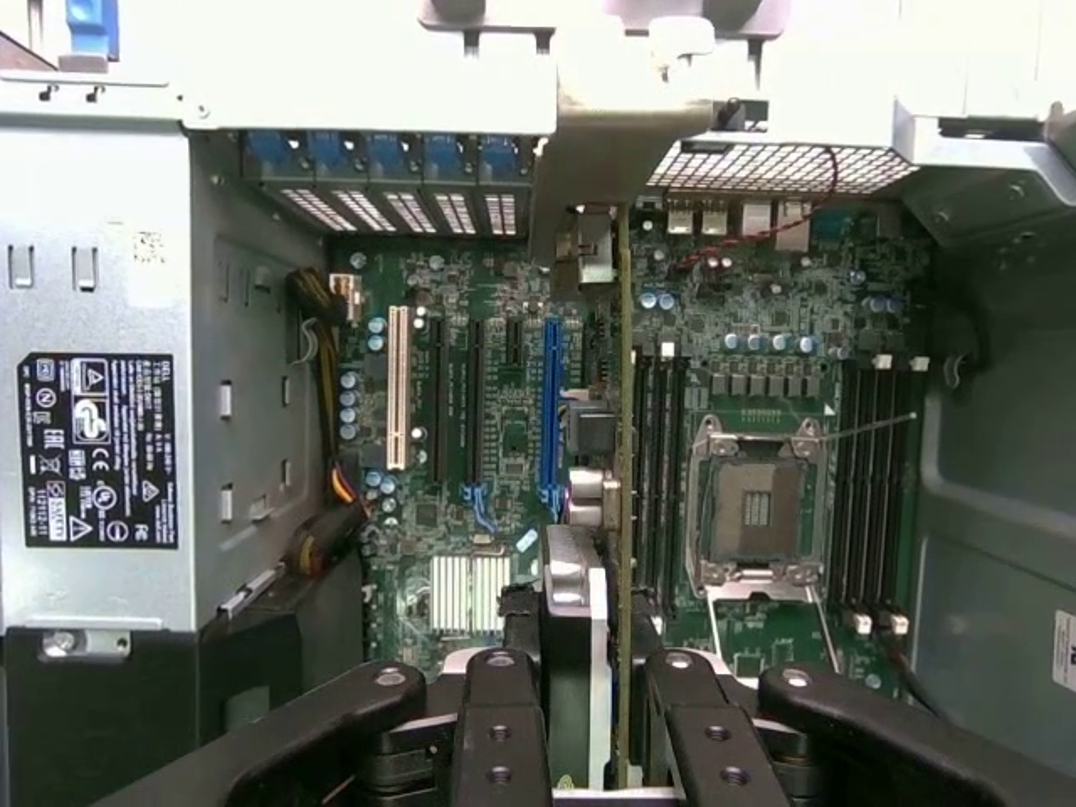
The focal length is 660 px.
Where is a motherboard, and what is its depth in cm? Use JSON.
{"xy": [779, 345], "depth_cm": 35.7}
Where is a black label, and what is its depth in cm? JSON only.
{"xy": [94, 411], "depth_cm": 21.3}
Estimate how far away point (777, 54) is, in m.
0.371
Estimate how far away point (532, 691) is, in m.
0.097
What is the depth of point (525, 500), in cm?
36.5
